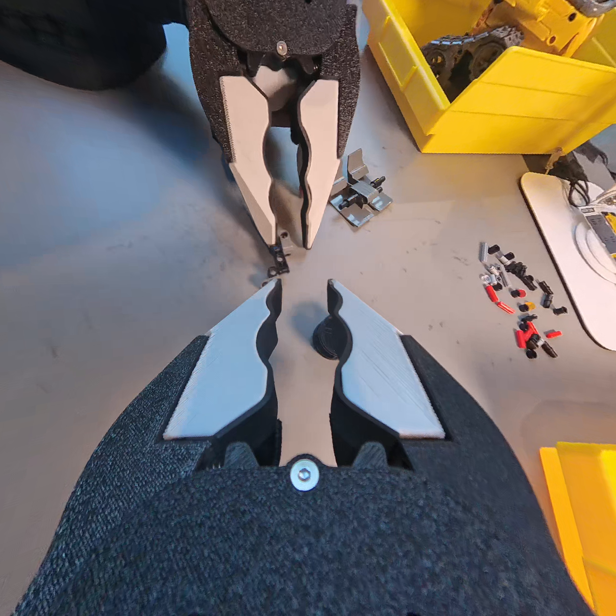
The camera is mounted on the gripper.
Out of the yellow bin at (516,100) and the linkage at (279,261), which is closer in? The linkage is closest.
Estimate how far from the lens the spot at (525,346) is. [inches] The camera is 9.0 inches from the spot at (525,346).
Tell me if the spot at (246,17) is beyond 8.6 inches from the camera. no
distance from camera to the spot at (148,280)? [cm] Roughly 17.0 centimeters from the viewpoint.
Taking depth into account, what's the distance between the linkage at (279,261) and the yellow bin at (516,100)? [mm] I get 277 millimeters.
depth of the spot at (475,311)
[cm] The camera is 23.4 centimeters from the spot at (475,311).
